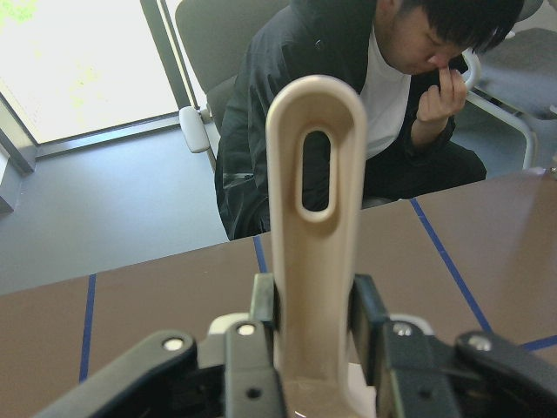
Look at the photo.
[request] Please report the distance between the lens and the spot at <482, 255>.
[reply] The depth is 52.3 cm.
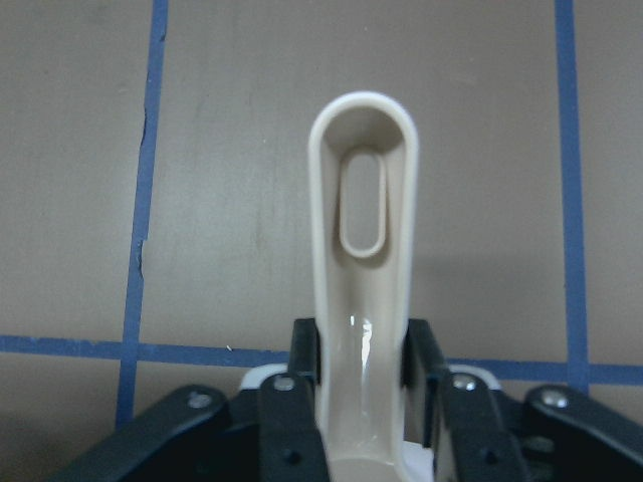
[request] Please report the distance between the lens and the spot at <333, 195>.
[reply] The depth is 16.3 cm.
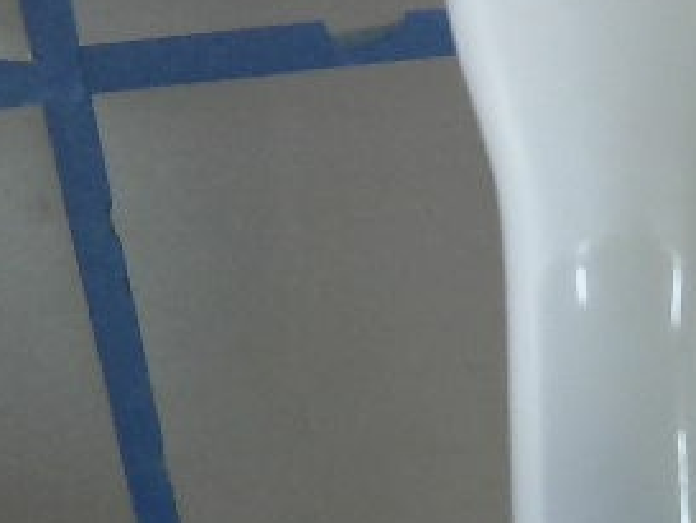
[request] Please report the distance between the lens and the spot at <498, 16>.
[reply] The depth is 10.6 cm.
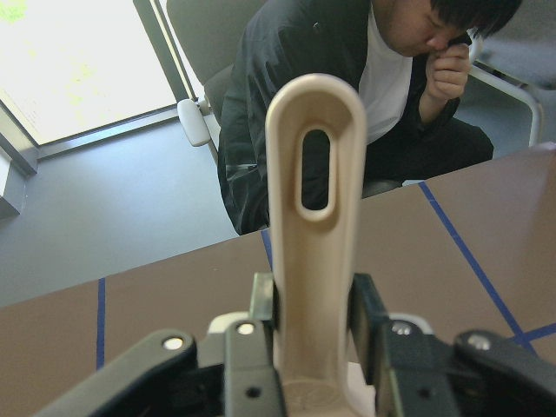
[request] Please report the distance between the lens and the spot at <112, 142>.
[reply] The depth is 217.5 cm.
